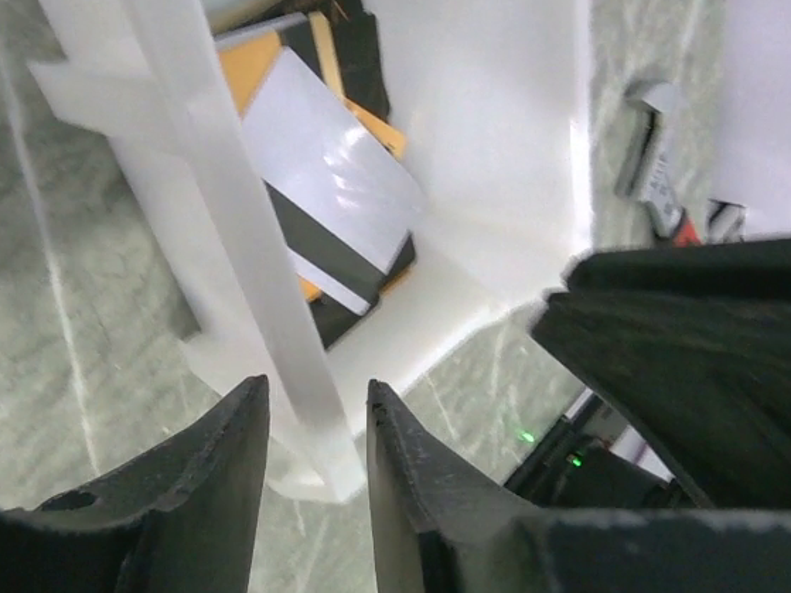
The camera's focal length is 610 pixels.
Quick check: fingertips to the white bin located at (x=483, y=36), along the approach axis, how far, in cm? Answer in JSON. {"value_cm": 10.0}
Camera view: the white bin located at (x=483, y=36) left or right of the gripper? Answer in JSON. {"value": "right"}
